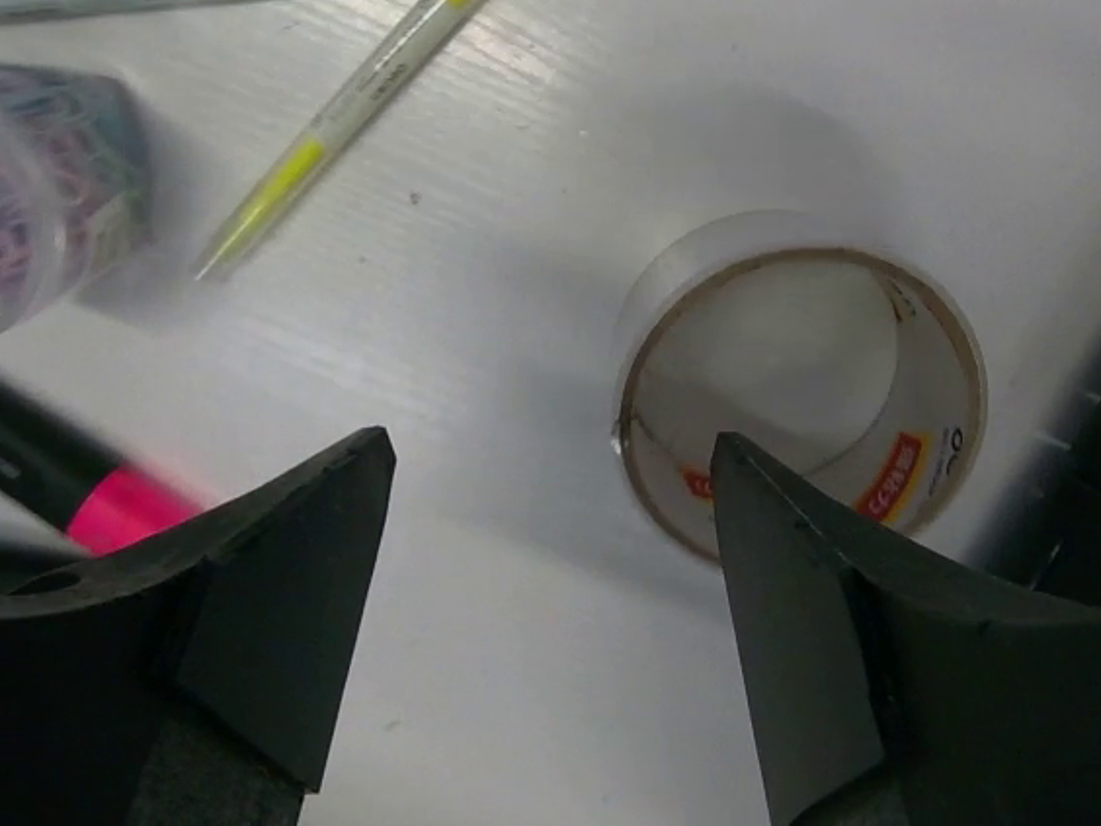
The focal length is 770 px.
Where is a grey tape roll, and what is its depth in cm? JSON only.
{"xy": [902, 463], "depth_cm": 19.9}
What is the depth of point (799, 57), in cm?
19.2
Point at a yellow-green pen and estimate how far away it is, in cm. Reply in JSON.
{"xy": [395, 53], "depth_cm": 19.5}
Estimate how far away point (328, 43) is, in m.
0.195
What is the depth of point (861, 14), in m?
0.188
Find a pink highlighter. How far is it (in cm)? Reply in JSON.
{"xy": [102, 500], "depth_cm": 22.3}
